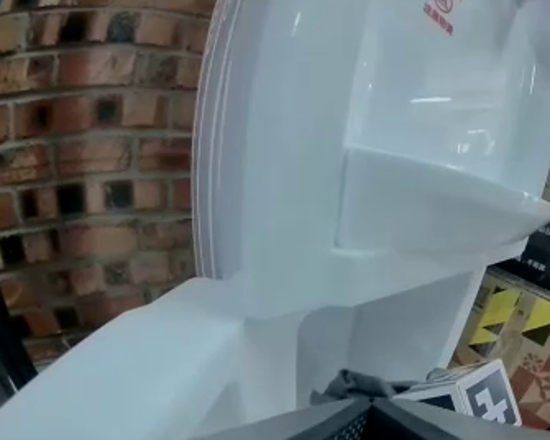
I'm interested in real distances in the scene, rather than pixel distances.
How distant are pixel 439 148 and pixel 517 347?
1.468 feet

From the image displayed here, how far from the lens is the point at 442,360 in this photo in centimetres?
24.9

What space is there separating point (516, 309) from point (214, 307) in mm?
492

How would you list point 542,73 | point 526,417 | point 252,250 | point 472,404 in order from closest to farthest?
point 252,250, point 472,404, point 542,73, point 526,417

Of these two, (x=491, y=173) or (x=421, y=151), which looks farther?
(x=491, y=173)

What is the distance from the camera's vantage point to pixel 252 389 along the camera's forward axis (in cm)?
9.2

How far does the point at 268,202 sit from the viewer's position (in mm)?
75

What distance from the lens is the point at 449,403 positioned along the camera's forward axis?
0.12 m

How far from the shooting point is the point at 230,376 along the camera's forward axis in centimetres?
7.8

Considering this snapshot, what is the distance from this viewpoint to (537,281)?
28.5 cm

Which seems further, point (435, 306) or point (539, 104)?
point (435, 306)

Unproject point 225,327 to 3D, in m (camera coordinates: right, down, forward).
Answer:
(-0.018, 0.035, 0.081)

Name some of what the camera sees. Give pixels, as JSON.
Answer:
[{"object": "cloth", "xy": [355, 386]}]

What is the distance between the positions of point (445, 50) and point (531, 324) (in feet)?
1.51

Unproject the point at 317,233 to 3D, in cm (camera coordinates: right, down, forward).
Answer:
(1.4, 0.4, 8.1)

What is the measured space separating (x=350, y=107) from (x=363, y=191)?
0.03m

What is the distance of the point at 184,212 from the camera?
1.446 feet

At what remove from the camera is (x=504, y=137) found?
0.16 m
